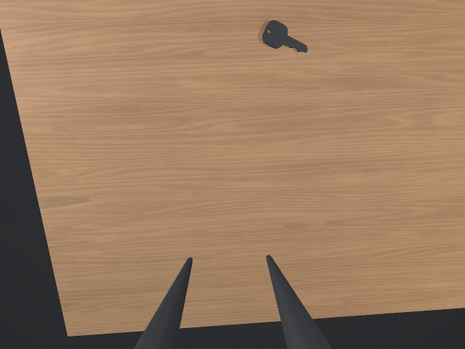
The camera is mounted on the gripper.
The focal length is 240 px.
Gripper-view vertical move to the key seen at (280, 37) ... up
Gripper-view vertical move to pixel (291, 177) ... up
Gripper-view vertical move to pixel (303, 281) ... down
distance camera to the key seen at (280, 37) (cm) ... 21.7
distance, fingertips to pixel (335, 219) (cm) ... 16.8
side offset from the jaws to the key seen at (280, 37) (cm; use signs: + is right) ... 4.9
